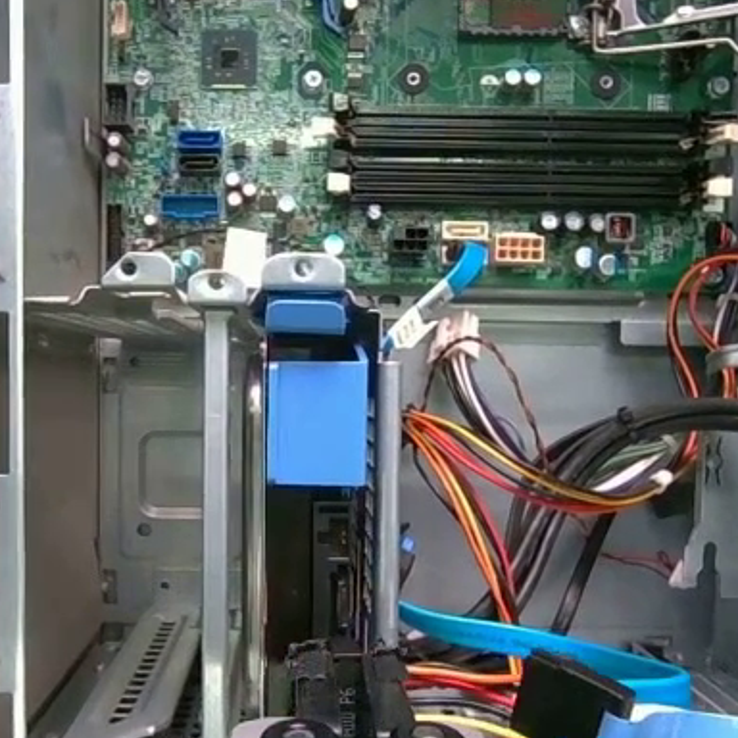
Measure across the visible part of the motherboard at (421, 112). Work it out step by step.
Real size ≈ 23.7 cm
Edges: (106, 110), (727, 115)
Apparent size = √((727 - 106)² + (115 - 110)²) = 621 px
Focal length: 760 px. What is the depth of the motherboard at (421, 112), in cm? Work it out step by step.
Depth = focal length × real size / apparent size = 760 × 23.7 / 621 = 29.0 cm
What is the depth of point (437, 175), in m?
0.294
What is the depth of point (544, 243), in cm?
29.8
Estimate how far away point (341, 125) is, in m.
0.288
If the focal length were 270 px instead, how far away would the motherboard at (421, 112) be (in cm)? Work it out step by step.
Depth = focal length × real size / apparent size = 270 × 23.7 / 621 = 10.3 cm
